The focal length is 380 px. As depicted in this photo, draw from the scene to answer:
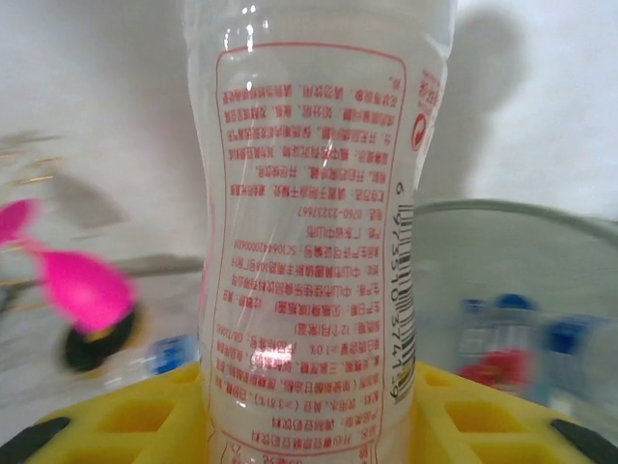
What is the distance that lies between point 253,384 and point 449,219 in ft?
0.919

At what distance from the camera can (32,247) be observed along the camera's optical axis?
42.1 cm

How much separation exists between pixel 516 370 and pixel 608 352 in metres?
0.071

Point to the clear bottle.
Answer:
[309, 193]

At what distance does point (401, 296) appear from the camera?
63 millimetres

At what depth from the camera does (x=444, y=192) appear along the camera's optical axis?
0.564 meters

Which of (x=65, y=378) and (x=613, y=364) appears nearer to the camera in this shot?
(x=613, y=364)

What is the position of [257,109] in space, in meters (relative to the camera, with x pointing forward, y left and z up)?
(0.057, 0.008, 0.019)

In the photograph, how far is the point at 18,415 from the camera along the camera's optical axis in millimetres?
604

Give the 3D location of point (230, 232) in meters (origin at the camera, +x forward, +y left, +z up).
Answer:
(0.061, 0.013, 0.000)

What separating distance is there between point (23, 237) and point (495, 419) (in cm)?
46.9

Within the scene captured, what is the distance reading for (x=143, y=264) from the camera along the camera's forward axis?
0.754 metres

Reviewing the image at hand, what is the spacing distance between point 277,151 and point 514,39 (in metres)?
0.452

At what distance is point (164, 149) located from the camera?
0.534m

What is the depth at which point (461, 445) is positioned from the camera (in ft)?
0.187

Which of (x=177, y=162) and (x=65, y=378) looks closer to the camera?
(x=177, y=162)

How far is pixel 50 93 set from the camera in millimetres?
478

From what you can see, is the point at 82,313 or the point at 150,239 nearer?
the point at 82,313
